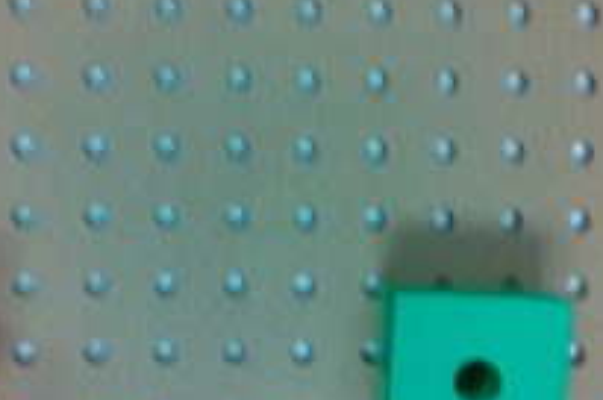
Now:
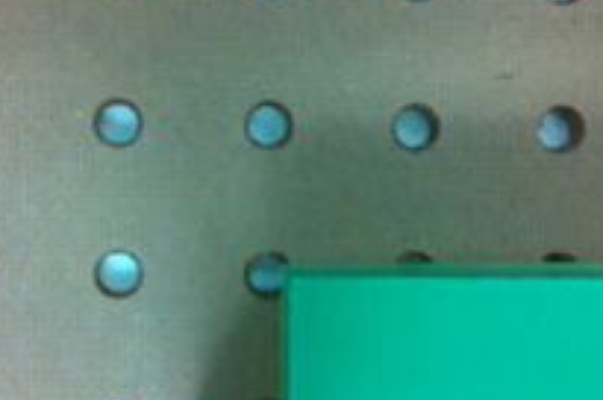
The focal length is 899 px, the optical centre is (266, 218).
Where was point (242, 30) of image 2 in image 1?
[362, 176]
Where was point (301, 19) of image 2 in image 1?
[389, 170]
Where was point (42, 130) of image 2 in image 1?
[271, 222]
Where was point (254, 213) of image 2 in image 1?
[366, 259]
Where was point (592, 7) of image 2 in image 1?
[527, 162]
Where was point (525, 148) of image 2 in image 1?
[494, 229]
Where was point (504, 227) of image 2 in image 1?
[484, 266]
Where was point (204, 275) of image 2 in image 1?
[343, 288]
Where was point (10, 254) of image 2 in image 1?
[256, 278]
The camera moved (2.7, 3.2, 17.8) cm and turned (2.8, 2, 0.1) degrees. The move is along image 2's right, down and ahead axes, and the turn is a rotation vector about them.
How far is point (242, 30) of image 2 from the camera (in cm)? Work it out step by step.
Same point in image 1: (362, 176)
Lens distortion: small
Corrected for the turn = (362, 176) rotated by (-2.8, -2, -0.1) degrees = (330, 220)
Parallax in y = 220 − 30 = 190 px
Pixels from centre = 220 − 218 = 2 px
Depth = (focal length × move down − pixels from centre × move ahead) ÷ parallax = (899 × 3.2 − 2 × 17.8) ÷ 190 = (2876.8 − 35.6) ÷ 190 = 2841.2 ÷ 190 = 15.0 cm
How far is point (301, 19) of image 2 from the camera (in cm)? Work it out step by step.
Same point in image 1: (389, 170)
Lens distortion: small
Corrected for the turn = (389, 170) rotated by (-2.8, -2, -0.1) degrees = (357, 214)
Parallax in y = 214 − 19 = 195 px
Pixels from centre = 214 − 218 = -4 px
Depth = (focal length × move down − pixels from centre × move ahead) ÷ parallax = (899 × 3.2 − (-4) × 17.8) ÷ 195 = (2876.8 − (-71.2)) ÷ 195 = 2948 ÷ 195 = 15.1 cm
